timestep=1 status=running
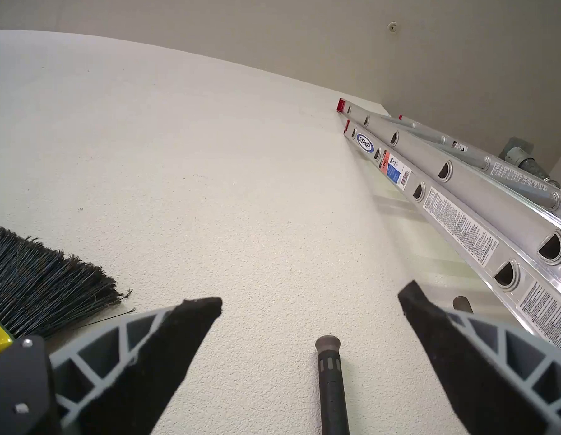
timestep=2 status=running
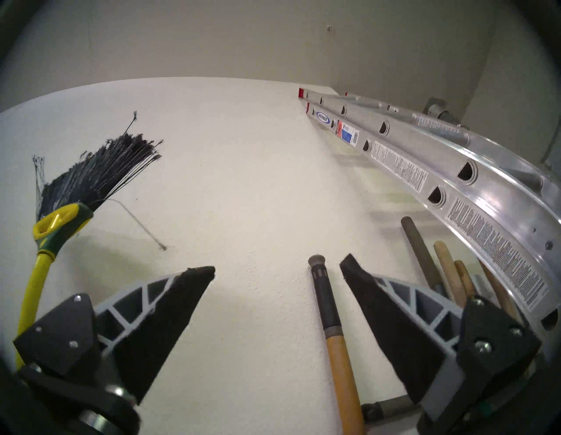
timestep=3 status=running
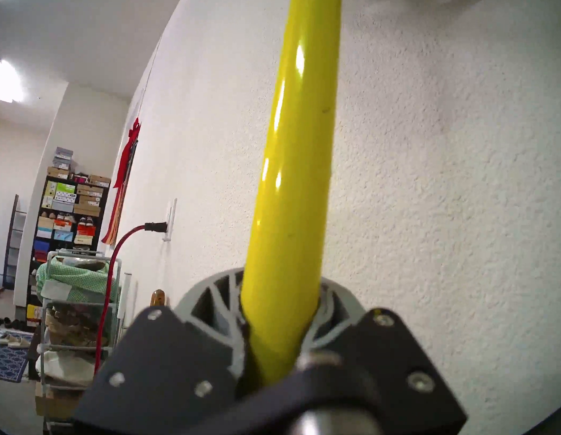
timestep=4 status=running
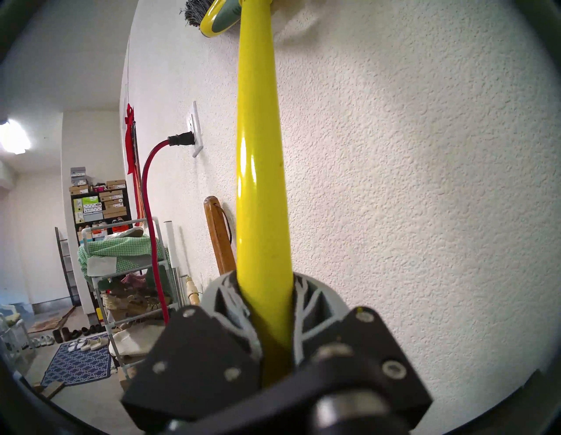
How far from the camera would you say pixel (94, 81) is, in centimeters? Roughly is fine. 230 cm.
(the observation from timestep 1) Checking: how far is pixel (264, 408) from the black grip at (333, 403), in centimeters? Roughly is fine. 10 cm.
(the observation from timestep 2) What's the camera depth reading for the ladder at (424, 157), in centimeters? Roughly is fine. 44 cm.
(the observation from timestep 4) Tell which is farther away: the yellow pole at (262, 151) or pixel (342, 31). Pixel (342, 31).
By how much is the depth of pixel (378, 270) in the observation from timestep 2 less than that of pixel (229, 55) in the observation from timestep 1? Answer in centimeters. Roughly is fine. 137 cm.
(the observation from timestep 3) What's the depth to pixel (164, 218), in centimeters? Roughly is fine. 75 cm.
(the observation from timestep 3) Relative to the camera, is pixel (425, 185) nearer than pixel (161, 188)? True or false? True.
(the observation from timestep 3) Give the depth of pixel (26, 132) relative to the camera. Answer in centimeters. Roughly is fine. 406 cm.
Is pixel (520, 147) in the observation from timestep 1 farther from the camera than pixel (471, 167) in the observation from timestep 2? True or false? True.
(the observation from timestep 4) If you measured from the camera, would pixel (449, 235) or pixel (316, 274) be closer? Pixel (449, 235).
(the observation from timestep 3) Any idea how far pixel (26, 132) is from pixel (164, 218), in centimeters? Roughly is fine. 599 cm.
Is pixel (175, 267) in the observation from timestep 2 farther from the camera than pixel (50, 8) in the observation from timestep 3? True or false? False.
